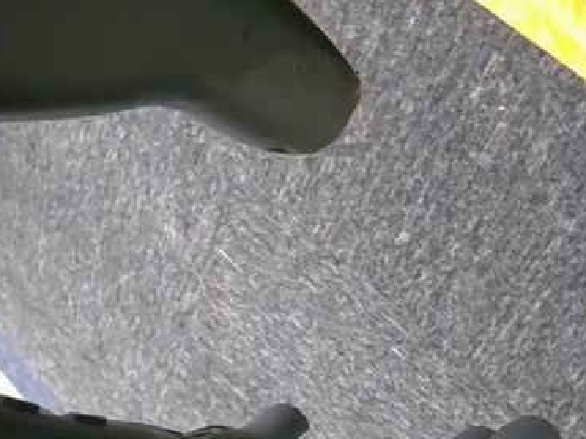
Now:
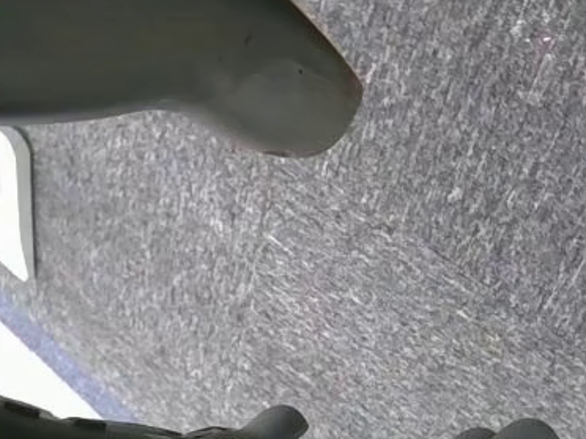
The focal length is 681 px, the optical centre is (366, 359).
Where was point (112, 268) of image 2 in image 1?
[60, 258]
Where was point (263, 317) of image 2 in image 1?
[205, 327]
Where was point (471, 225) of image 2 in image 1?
[414, 269]
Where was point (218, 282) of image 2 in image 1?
[164, 287]
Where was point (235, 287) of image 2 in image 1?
[181, 294]
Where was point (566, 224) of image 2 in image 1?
[501, 281]
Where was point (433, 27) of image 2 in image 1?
[399, 79]
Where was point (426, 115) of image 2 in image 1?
[383, 159]
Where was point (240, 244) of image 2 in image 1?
[190, 254]
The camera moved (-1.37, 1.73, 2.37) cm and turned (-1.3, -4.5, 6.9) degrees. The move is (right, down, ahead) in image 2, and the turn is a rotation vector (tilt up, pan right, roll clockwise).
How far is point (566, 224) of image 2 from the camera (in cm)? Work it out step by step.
Match in image 1: (501, 281)
Lens distortion: small
Without the rotation = (501, 281) rotated by (1.3, 4.5, -6.9) degrees = (546, 244)
Parallax in x = 546 − 566 = -20 px
Pixels from centre = 546 − 366 = 180 px
Depth = (focal length × move right − pixels from centre × move ahead) ÷ parallax = (681 × (-1.37) − 180 × 2.37) ÷ (-20) = (-932.97 − 426.6) ÷ (-20) = -1359.57 ÷ (-20) = 68.0 cm
